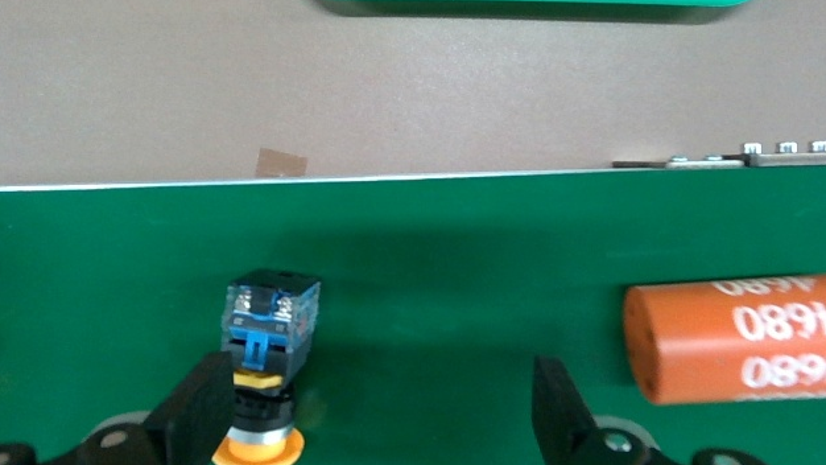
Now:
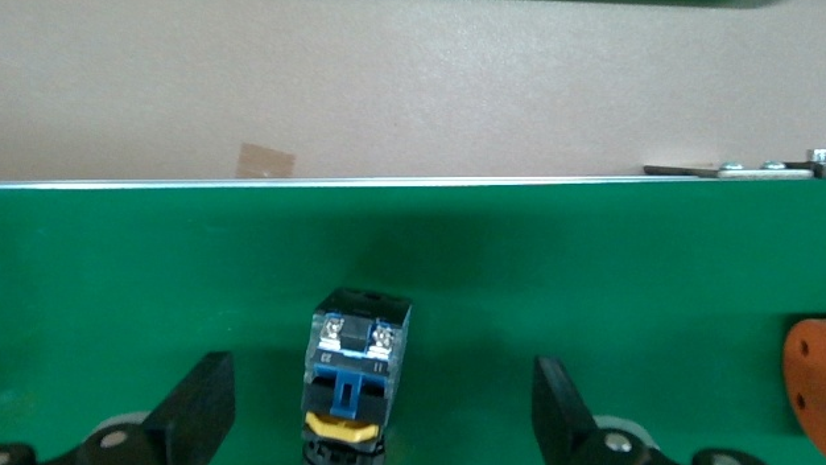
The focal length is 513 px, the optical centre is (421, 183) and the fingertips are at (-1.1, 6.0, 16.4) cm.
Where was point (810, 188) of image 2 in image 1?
[741, 175]
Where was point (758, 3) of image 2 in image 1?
[706, 20]
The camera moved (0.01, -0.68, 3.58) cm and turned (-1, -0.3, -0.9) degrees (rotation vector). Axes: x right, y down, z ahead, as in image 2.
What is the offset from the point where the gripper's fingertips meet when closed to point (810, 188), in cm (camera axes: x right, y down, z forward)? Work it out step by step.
Same point in image 1: (741, 175)
Lens distortion: small
Without the rotation = (741, 175) rotated by (1, 0.3, 0.9) degrees = (745, 171)
Shift in x = 745 - 810 = -65 px
Pixels from centre = 745 - 421 = 324 px
Depth = (focal length · move right - pixels from centre · move ahead) / shift = (513 · 0.01 - 324 · 3.58) / (-65) = (5.13 - 1159.92) / (-65) = -1154.79 / (-65) = 17.8 cm
Right of the camera ≈ 13.7 cm
Down from the camera ≈ 0.2 cm
Offset = (right, down, depth) - fingertips = (13.7, 0.2, 17.8) - (-1.1, 6.0, 16.4) = (14.8, -5.8, 1.4) cm
Between the fingers? no
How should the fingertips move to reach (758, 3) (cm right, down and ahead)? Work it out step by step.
Same point in image 1: (706, 20)
Lens distortion: small
Without the rotation = (706, 20) rotated by (1, 0.3, 0.9) degrees = (714, 14)
Shift in x = 714 - 758 = -44 px
Pixels from centre = 714 - 421 = 293 px
Depth = (focal length · move right - pixels from centre · move ahead) / shift = (513 · 0.01 - 293 · 3.58) / (-44) = (5.13 - 1048.94) / (-44) = -1043.81 / (-44) = 23.7 cm
Right of the camera ≈ 15.8 cm
Down from the camera ≈ -8.4 cm
Offset = (right, down, depth) - fingertips = (15.8, -8.4, 23.7) - (-1.1, 6.0, 16.4) = (16.9, -14.4, 7.3) cm
Between the fingers? no
